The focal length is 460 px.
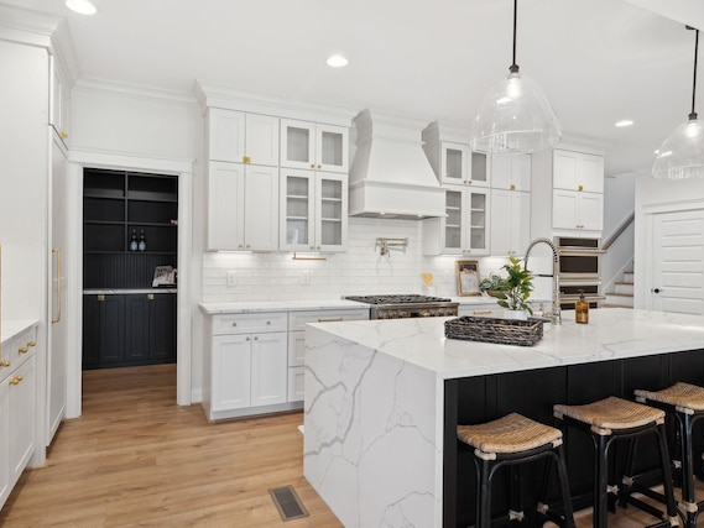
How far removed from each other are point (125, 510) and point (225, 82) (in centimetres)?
313

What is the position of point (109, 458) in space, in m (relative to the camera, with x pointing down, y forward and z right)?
(1.27, 2.98, -1.59)

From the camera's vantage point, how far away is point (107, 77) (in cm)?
369

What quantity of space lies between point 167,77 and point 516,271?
308 cm

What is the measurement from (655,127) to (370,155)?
3.17 metres

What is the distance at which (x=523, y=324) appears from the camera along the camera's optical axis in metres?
2.17

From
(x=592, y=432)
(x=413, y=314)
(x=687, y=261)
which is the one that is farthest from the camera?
(x=687, y=261)

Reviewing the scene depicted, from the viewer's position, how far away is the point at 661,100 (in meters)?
4.29

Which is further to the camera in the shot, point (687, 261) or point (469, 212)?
point (687, 261)

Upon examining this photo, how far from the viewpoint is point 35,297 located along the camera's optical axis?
2847mm

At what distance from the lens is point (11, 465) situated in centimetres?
233

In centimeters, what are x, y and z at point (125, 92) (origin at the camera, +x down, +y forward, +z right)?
(-146, 387, -192)

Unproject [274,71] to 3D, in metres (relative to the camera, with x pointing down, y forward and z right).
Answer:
(-1.51, 3.60, -0.61)

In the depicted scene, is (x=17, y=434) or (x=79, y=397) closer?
(x=17, y=434)

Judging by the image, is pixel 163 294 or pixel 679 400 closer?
pixel 679 400

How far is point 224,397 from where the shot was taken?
3684mm

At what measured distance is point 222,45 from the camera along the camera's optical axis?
10.4 ft

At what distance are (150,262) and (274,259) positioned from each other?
7.20 feet

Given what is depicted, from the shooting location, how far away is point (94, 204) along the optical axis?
5495mm

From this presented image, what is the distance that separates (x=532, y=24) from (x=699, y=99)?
239 cm

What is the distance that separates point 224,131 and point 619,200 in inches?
301

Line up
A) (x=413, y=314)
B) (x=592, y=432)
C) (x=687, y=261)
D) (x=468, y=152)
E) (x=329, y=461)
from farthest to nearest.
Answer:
(x=687, y=261) > (x=468, y=152) > (x=413, y=314) > (x=329, y=461) > (x=592, y=432)

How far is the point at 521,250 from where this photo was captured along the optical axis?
557 centimetres
